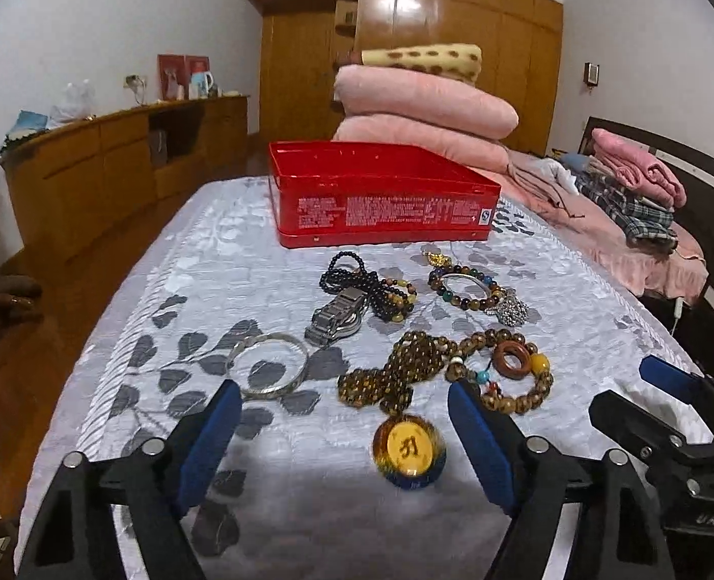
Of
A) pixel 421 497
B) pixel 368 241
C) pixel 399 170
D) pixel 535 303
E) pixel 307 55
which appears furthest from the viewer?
pixel 307 55

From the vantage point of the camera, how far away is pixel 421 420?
0.465 feet

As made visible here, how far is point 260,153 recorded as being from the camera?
291.9 centimetres

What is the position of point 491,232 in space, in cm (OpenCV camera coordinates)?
(17.5, -7.4, 37.5)

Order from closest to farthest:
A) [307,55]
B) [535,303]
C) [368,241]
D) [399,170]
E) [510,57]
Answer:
[535,303], [368,241], [399,170], [510,57], [307,55]

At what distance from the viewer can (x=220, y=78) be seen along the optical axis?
8.103 ft

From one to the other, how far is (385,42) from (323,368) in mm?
3555

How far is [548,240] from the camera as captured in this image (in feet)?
1.262

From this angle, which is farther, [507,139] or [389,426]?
[507,139]

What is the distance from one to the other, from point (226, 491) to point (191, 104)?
2.274 metres

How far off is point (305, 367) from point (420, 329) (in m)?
0.083

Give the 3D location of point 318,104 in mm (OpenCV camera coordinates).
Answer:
(-453, -2291, 3358)

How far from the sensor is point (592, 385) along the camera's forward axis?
0.172 meters

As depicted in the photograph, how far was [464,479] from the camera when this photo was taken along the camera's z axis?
12.1cm

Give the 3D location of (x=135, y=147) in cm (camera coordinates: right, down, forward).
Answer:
(-120.1, -79.4, 126.1)

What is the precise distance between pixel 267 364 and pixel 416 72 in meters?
1.107

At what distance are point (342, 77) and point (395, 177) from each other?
2.877 ft

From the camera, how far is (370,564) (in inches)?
3.40

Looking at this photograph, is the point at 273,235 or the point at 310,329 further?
the point at 273,235

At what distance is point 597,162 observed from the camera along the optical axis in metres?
0.977

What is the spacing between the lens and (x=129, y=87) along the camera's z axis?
1394 millimetres

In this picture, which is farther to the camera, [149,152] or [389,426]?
[149,152]

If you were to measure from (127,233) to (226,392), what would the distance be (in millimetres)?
1701
